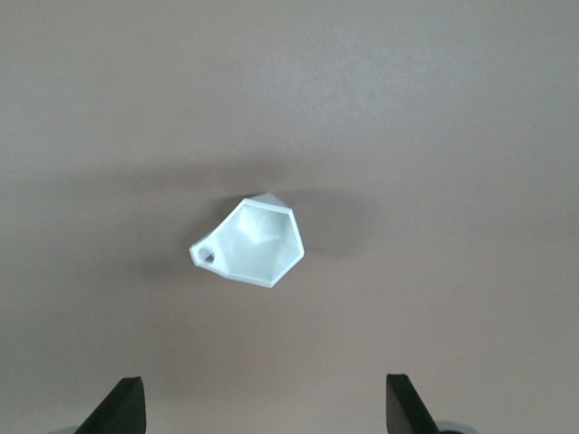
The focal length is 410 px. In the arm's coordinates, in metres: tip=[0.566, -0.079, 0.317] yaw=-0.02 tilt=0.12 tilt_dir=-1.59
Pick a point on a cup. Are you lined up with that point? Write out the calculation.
Cup: pixel (253, 241)
Where the gripper would land: (280, 221)
Error right in the image ≈ -0.031 m
Error up in the image ≈ -0.022 m
Image right, in the arm's axes = (cos(yaw), sin(yaw)) = (cos(-0.02), sin(-0.02)) = (1.000, -0.020)
Image up, in the arm's axes = (-sin(yaw), cos(yaw)) = (0.020, 1.000)
Move = error right × image right + error up × image up = -0.031 × (1.000, -0.020) + (-0.022) × (0.020, 1.000) = (-0.031, -0.021) m
Goal = tip + move = (0.566, -0.079) + (-0.031, -0.021) = (0.535, -0.100) m
Length of the move = √((-0.031)² + (-0.021)²) = 0.037 m
Lined up (within 0.02 m)? 0.037 ≥ 0.02, so no
